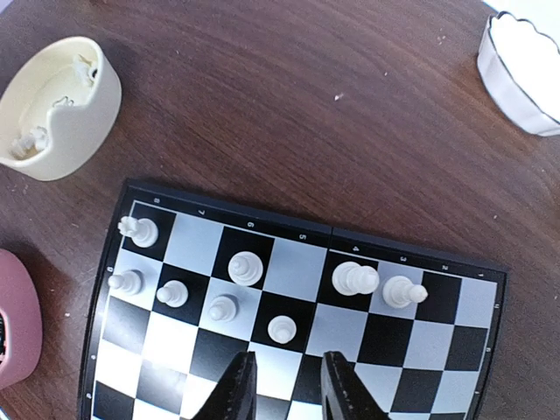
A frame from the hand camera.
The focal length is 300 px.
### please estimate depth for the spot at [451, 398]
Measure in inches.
About 5.9 in

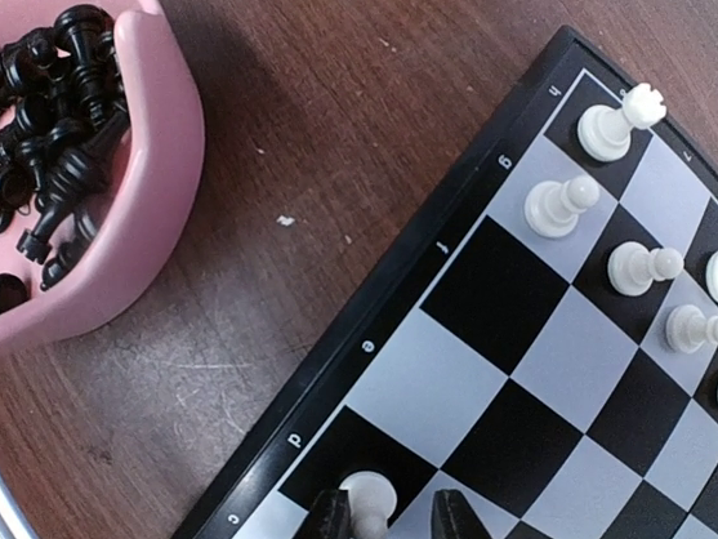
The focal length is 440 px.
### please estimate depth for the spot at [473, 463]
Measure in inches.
About 4.3 in

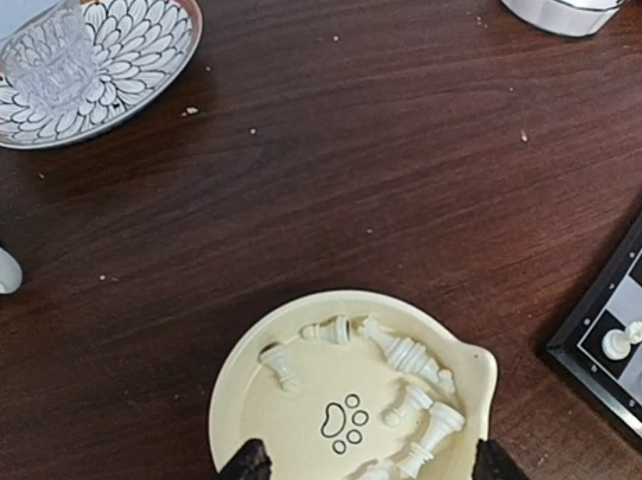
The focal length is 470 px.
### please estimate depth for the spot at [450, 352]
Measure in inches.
About 8.4 in

